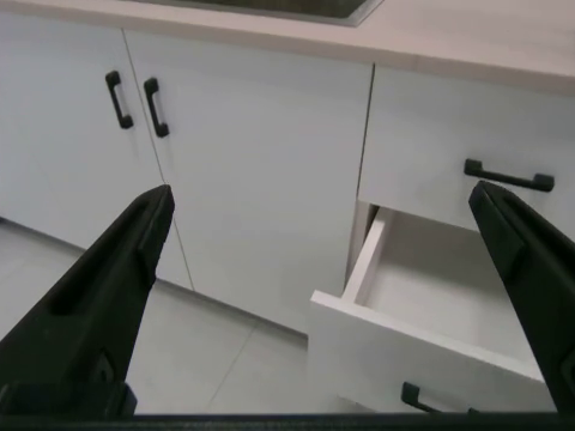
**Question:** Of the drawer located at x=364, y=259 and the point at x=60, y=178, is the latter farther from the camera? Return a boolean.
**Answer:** true

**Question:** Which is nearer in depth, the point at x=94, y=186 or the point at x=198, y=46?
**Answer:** The point at x=198, y=46 is closer to the camera.

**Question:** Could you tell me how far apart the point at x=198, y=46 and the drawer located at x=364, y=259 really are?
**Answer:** Approximately 0.371m.

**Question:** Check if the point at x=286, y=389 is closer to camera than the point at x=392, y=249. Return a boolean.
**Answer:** false

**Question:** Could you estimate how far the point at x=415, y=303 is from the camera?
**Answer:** 0.643m, roughly.

